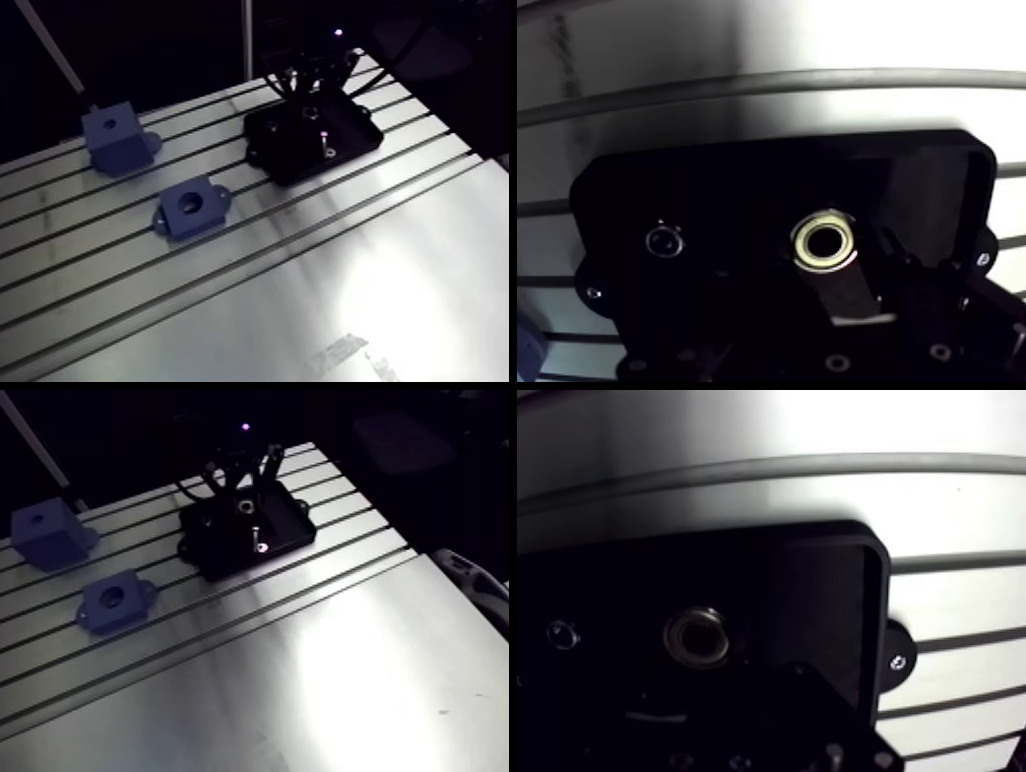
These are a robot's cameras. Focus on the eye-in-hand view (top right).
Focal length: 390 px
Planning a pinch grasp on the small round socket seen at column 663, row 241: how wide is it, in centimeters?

The span of the small round socket seen at column 663, row 241 from edge to edge is 1.7 centimeters.

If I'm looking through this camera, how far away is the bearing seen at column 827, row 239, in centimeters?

The bearing seen at column 827, row 239 sits 17.8 centimeters from the camera.

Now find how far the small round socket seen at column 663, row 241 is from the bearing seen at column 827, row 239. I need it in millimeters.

The vector from the bearing seen at column 827, row 239 to the small round socket seen at column 663, row 241 has a length of 77 millimeters.

